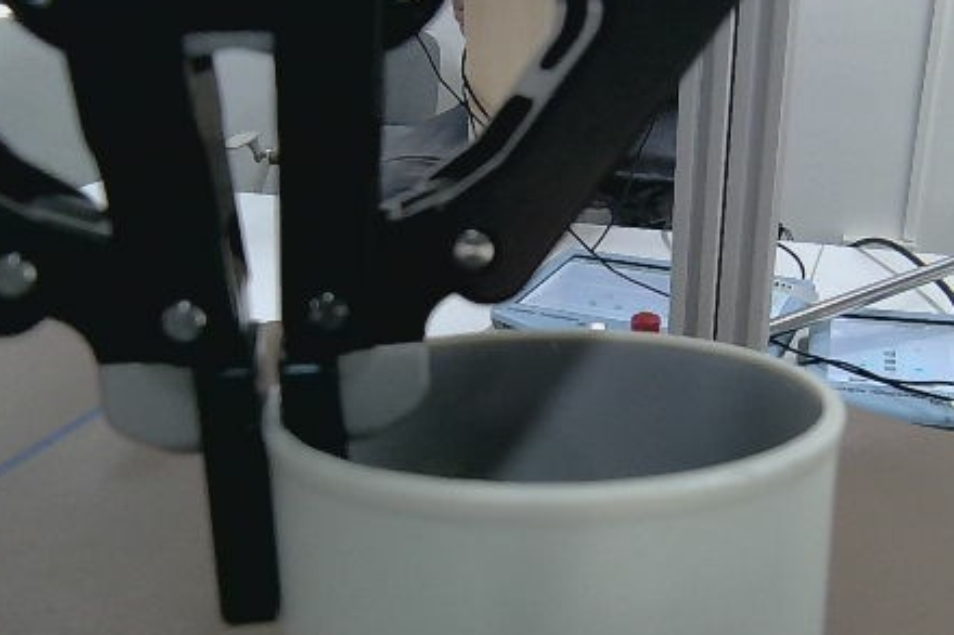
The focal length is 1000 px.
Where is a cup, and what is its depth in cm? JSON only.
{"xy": [553, 584], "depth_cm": 12.3}
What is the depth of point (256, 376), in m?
0.143
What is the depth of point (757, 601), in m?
0.134
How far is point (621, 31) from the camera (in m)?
0.130
